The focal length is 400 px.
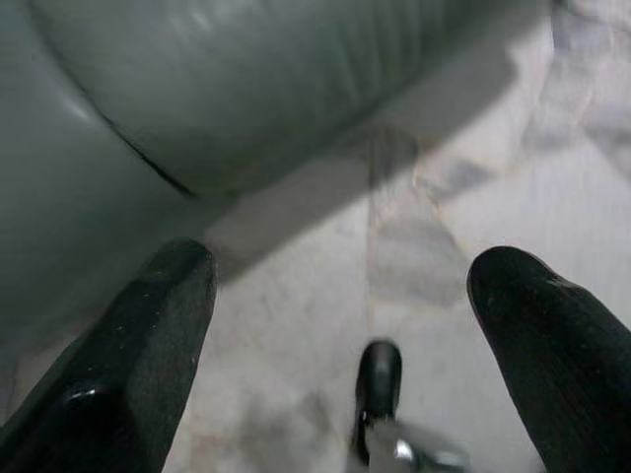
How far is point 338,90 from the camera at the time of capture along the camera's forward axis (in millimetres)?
358

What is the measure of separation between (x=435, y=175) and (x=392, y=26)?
15.72 inches

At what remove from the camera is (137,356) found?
0.061 meters

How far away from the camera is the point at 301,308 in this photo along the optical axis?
2.229 feet

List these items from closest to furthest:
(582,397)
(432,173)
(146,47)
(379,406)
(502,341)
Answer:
(582,397) < (502,341) < (146,47) < (379,406) < (432,173)

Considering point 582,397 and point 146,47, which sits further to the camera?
point 146,47

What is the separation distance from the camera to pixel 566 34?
2.376ft

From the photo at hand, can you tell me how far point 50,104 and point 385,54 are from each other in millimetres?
272

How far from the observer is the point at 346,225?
2.279 ft

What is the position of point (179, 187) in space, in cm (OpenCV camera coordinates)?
(-12.2, -4.3, 35.1)

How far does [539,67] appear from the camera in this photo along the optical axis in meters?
0.718

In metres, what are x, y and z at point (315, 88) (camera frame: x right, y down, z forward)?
(-0.004, -0.127, 0.339)

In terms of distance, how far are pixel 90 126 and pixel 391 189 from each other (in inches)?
19.70

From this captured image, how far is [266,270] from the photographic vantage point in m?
0.691

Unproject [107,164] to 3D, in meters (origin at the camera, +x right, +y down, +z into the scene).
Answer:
(-0.164, -0.057, 0.309)

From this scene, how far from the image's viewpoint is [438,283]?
674 millimetres

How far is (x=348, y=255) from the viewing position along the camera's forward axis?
2.255 ft

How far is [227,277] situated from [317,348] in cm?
19.7

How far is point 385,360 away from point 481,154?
39.2 cm

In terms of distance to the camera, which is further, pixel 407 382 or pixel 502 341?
pixel 407 382

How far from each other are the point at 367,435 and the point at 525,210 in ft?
1.488

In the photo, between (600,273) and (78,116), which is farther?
(600,273)

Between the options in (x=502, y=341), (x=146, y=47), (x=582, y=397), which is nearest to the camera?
(x=582, y=397)
